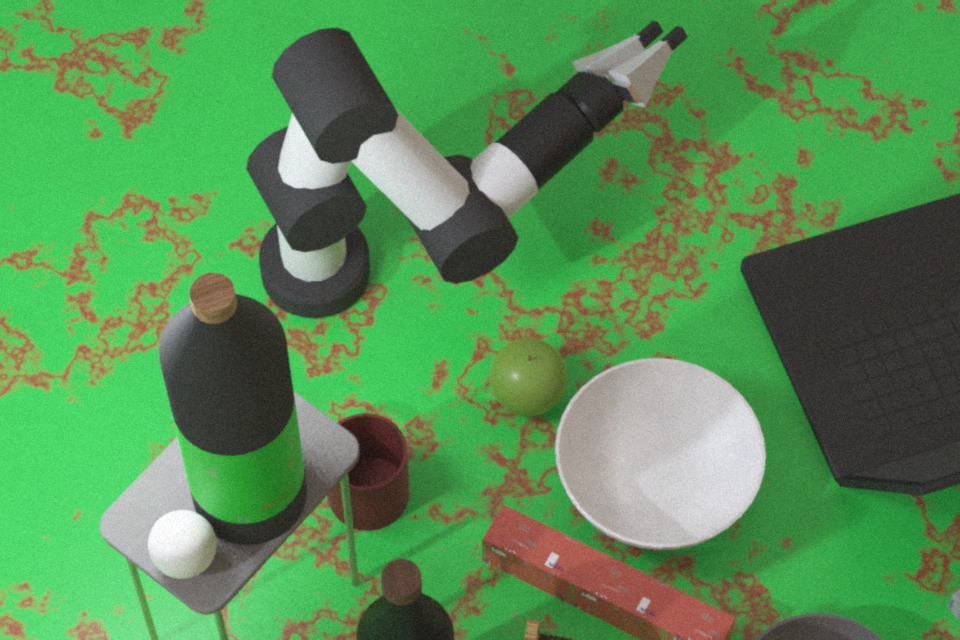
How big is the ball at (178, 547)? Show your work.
Physical span ≈ 5.0 cm
Edges: (158, 568), (206, 520)
Span in pixels = √((206 - 158)² + (568 - 520)²) = 68 px
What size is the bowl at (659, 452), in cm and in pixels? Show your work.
Physical span ≈ 17.7 cm
Edges: (589, 382), (731, 524)
Span in pixels = √((731 - 589)² + (524 - 382)²) = 201 px
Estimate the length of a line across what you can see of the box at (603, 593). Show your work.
Physical span ≈ 5.4 cm
Edges: (593, 615), (619, 561)
Span in pixels = √((619 - 593)² + (615 - 561)²) = 60 px
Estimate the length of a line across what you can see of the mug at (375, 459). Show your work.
Physical span ≈ 10.4 cm
Edges: (368, 413), (386, 526)
Span in pixels = √((386 - 368)² + (526 - 413)²) = 114 px
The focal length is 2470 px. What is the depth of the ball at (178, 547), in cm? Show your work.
Depth = focal length · physical span / span in pixels = 2470 · 5.0 / 68 = 181.6 cm
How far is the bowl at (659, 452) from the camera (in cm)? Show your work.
Depth = focal length · physical span / span in pixels = 2470 · 17.7 / 201 = 217.5 cm
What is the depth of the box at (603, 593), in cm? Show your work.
Depth = focal length · physical span / span in pixels = 2470 · 5.4 / 60 = 222.3 cm
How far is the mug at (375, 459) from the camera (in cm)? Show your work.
Depth = focal length · physical span / span in pixels = 2470 · 10.4 / 114 = 225.3 cm
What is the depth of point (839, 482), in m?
2.167
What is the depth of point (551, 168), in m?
2.171
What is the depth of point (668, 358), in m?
2.241
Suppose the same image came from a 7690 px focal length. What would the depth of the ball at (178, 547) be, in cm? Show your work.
Depth = focal length · physical span / span in pixels = 7690 · 5.0 / 68 = 565.4 cm
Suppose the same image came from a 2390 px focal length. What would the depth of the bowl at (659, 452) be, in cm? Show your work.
Depth = focal length · physical span / span in pixels = 2390 · 17.7 / 201 = 210.5 cm
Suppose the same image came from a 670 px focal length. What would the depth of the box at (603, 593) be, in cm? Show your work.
Depth = focal length · physical span / span in pixels = 670 · 5.4 / 60 = 60.3 cm
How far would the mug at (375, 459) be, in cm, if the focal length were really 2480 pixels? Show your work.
Depth = focal length · physical span / span in pixels = 2480 · 10.4 / 114 = 226.2 cm
